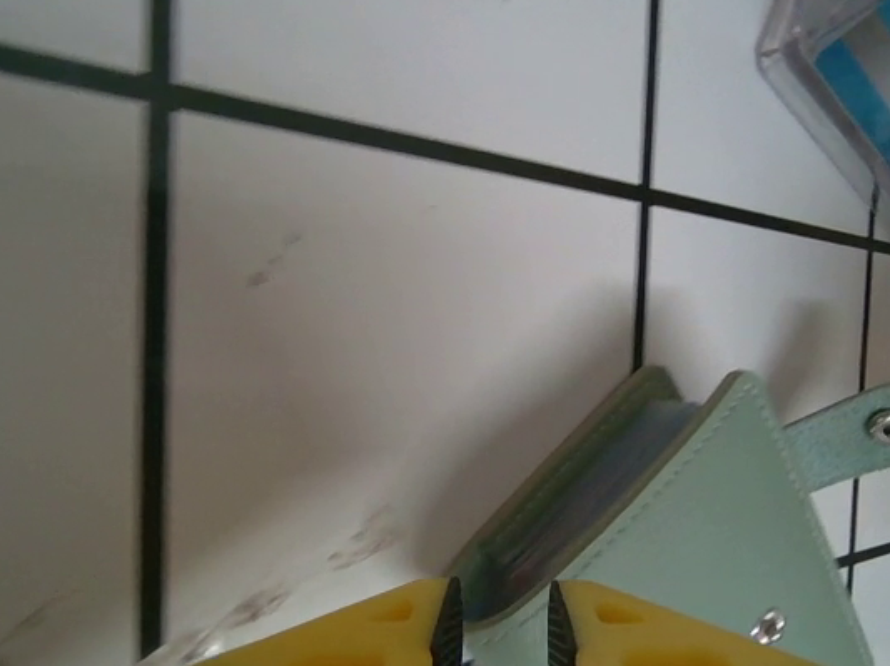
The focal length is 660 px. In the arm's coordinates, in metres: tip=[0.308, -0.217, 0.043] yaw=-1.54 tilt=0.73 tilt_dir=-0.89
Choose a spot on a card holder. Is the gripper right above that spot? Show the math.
Card holder: pixel (700, 533)
Spot straight below the gripper: (399, 550)
Offset right in the image ≈ 0.050 m
Offset up in the image ≈ 0.000 m
Image right, in the arm's axes = (cos(yaw), sin(yaw)) = (cos(-1.54), sin(-1.54)) = (0.031, -1.000)
Image up, in the arm's axes = (-sin(yaw), cos(yaw)) = (1.000, 0.031)
Move = offset right · image right + offset up · image up = 0.050 · (0.031, -1.000) + 0.000 · (1.000, 0.031) = (0.002, -0.050) m
Goal = tip + move = (0.308, -0.217) + (0.002, -0.050) = (0.310, -0.267) m
Distance to move = √(0.002² + (-0.050)²) = 0.050 m
Lined up (within 0.02 m)? 0.050 ≥ 0.02, so no
